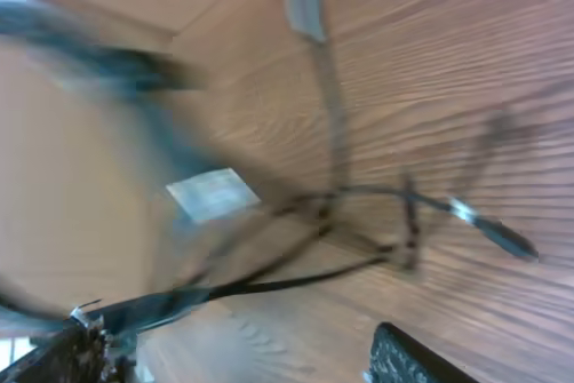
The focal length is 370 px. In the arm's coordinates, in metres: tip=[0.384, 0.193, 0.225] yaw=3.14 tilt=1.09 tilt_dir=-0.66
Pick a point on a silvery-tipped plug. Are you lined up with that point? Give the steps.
Silvery-tipped plug: at (491, 229)
Spot straight below the gripper: (570, 294)
Offset right in the image ≈ -0.040 m
Offset up in the image ≈ 0.042 m
Image right, in the arm's axes = (cos(yaw), sin(yaw)) = (cos(3.14), sin(3.14)) = (-1.000, 0.002)
Image up, in the arm's axes = (-sin(yaw), cos(yaw)) = (-0.002, -1.000)
Move = offset right * image right + offset up * image up = -0.040 * (-1.000, 0.002) + 0.042 * (-0.002, -1.000) = (0.040, -0.042) m
Goal = tip + move = (0.384, 0.193) + (0.040, -0.042) = (0.424, 0.151) m
Length of the move = sqrt(0.040^2 + (-0.042)^2) = 0.058 m
Lined up (within 0.02 m)? 0.058 >= 0.02, so no
